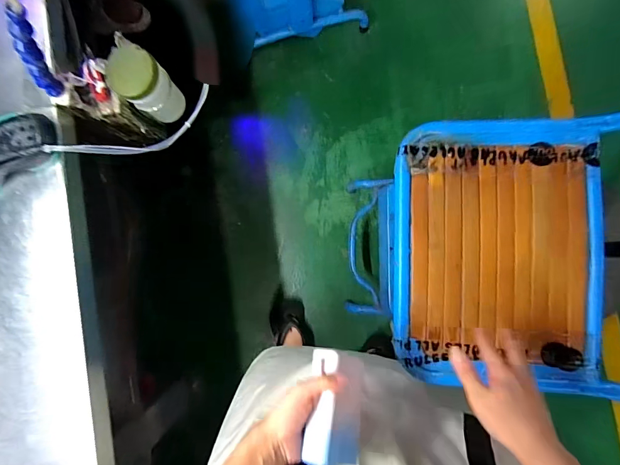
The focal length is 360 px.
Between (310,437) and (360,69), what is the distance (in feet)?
3.528

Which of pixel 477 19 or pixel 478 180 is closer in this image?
pixel 478 180

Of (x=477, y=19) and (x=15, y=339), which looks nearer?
(x=15, y=339)

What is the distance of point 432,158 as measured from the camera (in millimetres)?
550

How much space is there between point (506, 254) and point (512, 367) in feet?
0.580

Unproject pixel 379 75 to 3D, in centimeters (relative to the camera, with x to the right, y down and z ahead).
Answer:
(21.2, -49.1, 116.4)

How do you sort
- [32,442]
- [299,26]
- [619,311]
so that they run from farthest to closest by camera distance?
[619,311] → [299,26] → [32,442]

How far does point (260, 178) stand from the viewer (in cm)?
118.4

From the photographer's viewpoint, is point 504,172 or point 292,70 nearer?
point 504,172

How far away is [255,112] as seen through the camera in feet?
3.846

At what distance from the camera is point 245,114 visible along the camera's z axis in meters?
1.166

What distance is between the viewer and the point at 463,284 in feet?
1.781

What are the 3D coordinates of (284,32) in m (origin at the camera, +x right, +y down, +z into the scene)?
(-0.081, -0.615, 1.122)

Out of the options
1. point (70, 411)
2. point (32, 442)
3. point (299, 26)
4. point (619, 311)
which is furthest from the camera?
point (619, 311)

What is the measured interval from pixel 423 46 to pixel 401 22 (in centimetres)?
11.1

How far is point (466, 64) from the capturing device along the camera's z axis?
3.937 feet

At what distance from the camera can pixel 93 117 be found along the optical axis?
553mm

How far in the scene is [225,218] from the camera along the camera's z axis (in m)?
1.186

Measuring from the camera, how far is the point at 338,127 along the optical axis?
46.54 inches

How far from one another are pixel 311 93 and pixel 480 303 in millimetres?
875

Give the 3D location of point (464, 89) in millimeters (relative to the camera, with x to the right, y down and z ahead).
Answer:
(471, -441, 1179)

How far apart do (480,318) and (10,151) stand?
2.303 feet

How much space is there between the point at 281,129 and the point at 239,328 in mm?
657
